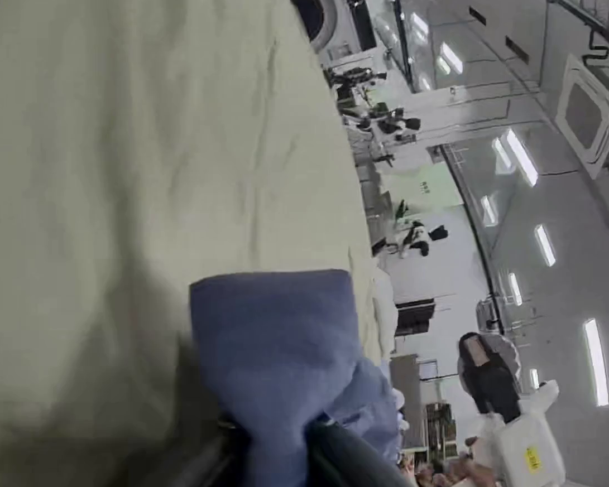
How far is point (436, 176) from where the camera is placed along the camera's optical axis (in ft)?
18.282

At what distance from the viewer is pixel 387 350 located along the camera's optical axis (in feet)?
3.103

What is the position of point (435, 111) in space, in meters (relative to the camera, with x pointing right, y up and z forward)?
(2.961, 2.933, 6.406)

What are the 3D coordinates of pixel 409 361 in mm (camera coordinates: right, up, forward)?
(1323, -1433, 3648)

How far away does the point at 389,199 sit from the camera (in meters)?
5.410

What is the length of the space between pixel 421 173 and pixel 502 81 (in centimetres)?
354.3

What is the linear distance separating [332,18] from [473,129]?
22.496ft

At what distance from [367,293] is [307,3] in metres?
1.267

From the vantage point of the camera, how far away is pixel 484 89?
6063 millimetres

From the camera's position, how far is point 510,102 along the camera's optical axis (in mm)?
5984

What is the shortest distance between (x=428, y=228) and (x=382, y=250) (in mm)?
852

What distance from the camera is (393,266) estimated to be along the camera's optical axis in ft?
17.245

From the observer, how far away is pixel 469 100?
6.118 meters

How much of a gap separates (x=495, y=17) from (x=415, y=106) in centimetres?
385.9

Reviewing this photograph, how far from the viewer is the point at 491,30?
6578 millimetres

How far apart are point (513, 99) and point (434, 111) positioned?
6.687 ft

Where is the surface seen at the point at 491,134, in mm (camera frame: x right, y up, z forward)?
(4573, 2654, 6681)

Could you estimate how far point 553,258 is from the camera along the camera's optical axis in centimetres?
637.6
